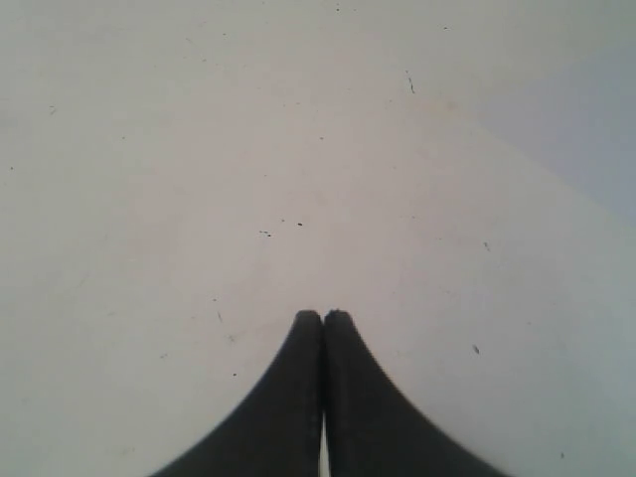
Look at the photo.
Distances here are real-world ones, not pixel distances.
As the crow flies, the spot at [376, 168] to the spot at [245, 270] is 5.2 in.
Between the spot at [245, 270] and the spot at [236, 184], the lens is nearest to the spot at [245, 270].
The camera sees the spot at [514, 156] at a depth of 14.9 in.
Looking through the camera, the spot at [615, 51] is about 19.6 in away.
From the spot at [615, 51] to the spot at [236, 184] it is 16.2 in.
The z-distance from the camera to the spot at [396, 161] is 14.8 in.
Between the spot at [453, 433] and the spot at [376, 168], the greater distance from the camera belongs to the spot at [376, 168].
